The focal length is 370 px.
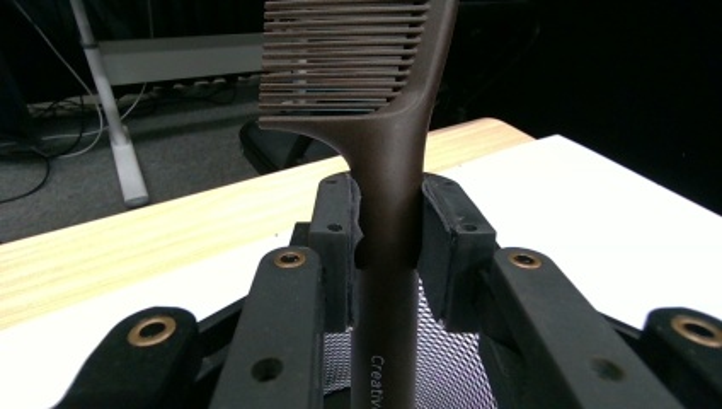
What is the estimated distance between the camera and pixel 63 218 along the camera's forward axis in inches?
43.33

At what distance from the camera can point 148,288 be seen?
0.751ft

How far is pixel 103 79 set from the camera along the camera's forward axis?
1.193 m

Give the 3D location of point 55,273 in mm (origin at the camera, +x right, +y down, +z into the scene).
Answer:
(-210, 47, 251)

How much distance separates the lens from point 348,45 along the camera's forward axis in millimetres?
95

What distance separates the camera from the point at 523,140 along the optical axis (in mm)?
481

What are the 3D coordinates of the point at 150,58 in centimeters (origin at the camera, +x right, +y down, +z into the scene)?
(-73.8, -51.1, 128.5)

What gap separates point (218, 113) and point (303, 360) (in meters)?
1.815

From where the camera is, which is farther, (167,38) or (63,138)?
(63,138)

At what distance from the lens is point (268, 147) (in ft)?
2.507

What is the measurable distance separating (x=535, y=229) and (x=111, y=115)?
1.445 m

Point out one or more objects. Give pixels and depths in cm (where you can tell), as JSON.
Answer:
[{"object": "mesh cup", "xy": [443, 362]}, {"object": "dark brown comb", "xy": [387, 171], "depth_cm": 9.6}]

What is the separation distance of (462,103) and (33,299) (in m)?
0.737

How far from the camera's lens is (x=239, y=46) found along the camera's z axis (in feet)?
4.660

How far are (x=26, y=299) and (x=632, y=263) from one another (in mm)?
441

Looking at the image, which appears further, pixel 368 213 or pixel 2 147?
pixel 2 147

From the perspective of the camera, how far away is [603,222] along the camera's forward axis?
1.112 feet

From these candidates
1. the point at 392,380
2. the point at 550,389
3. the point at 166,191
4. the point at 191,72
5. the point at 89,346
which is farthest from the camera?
the point at 191,72
